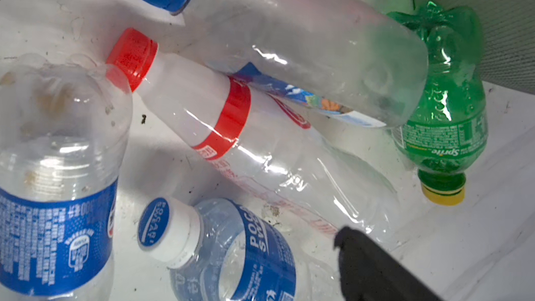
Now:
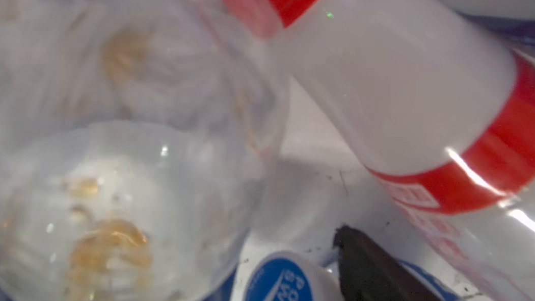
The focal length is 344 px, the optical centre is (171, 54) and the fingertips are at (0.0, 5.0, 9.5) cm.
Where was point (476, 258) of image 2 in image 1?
[239, 174]
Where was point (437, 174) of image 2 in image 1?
[209, 138]
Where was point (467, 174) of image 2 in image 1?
[219, 135]
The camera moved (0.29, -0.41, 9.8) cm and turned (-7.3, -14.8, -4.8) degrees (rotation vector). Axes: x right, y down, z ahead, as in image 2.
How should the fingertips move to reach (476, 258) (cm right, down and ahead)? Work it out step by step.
In image 1: (239, 174)
Lens distortion: small
Without the rotation = (239, 174) rotated by (7.3, 14.8, 4.8) degrees = (325, 144)
Parallax in x = 325 − 476 = -151 px
Pixels from centre = 325 − 171 = 154 px
Depth = (focal length × move right − pixels from centre × move ahead) ÷ parallax = (344 × 0.29 − 154 × 9.8) ÷ (-151) = (99.76 − 1509.2) ÷ (-151) = -1409.44 ÷ (-151) = 9.3 cm
Right of the camera ≈ 8.3 cm
Down from the camera ≈ 5.2 cm
From the fingertips = (right, down, depth) − fingertips = (8.3, 5.2, 9.3) − (0.0, 5.0, 9.5) = (8.3, 0.2, -0.2) cm
Would closing now pinch that exact spot? no
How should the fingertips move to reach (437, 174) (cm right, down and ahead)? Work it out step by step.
In image 1: (209, 138)
Lens distortion: small
Without the rotation = (209, 138) rotated by (7.3, 14.8, 4.8) degrees = (296, 103)
Parallax in x = 296 − 437 = -141 px
Pixels from centre = 296 − 171 = 125 px
Depth = (focal length × move right − pixels from centre × move ahead) ÷ parallax = (344 × 0.29 − 125 × 9.8) ÷ (-141) = (99.76 − 1225) ÷ (-141) = -1125.24 ÷ (-141) = 8.0 cm
Right of the camera ≈ 6.2 cm
Down from the camera ≈ 2.6 cm
From the fingertips = (right, down, depth) − fingertips = (6.2, 2.6, 8.0) − (0.0, 5.0, 9.5) = (6.2, -2.4, -1.5) cm
Would closing now pinch that exact spot? no
